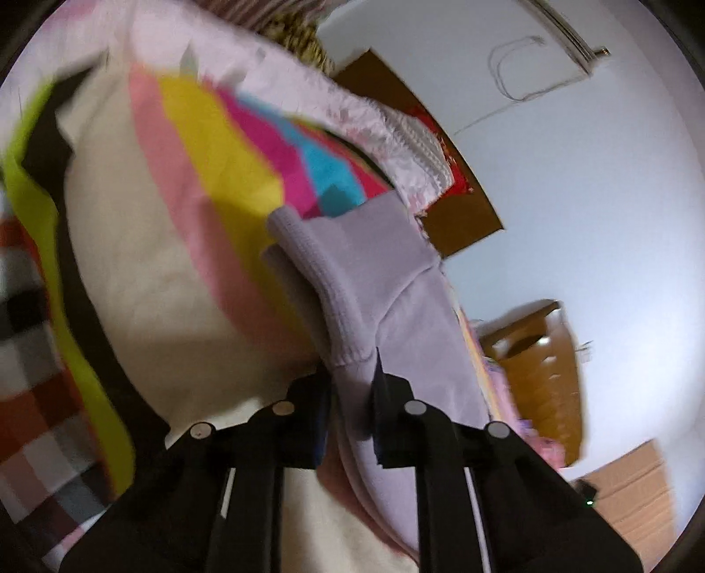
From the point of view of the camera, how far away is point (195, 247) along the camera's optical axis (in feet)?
0.329

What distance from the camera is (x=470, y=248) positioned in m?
1.619

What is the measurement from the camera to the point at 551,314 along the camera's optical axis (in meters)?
1.431

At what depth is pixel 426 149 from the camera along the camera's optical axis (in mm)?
1178

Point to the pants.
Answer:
(388, 309)

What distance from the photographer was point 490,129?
1.319 metres

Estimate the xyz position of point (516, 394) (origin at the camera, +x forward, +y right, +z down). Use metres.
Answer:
(1.578, 1.181, 0.741)

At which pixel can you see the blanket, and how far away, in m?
(176, 221), 0.097 m

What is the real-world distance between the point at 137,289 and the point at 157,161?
0.066 meters

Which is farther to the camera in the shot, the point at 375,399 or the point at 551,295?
the point at 551,295

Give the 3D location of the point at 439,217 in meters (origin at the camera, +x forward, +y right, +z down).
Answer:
(1.599, 0.554, -0.459)

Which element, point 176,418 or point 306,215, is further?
point 306,215

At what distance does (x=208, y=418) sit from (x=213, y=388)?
12mm

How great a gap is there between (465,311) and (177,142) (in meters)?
1.887

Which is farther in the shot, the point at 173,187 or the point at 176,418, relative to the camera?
the point at 173,187

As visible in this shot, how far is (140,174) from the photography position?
9.1 cm

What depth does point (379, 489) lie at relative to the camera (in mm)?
95

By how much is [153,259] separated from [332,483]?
12.1cm

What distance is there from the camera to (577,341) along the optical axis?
1477mm
